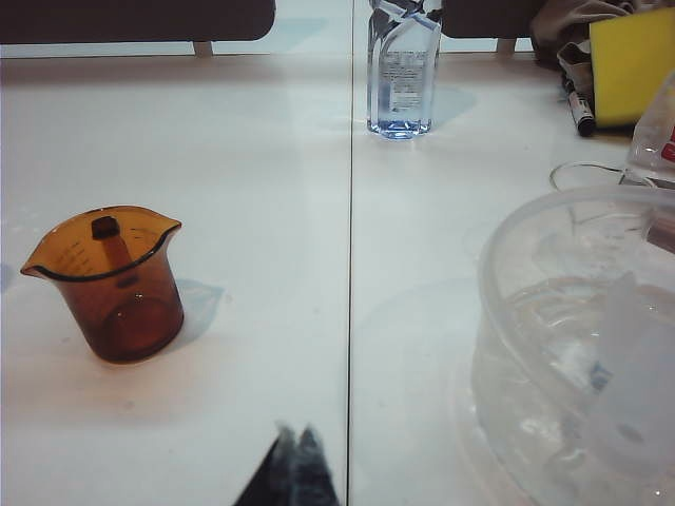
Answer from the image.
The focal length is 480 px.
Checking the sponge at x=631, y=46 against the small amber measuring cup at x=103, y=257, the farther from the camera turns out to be the sponge.
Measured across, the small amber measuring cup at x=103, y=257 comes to 6.5 cm.
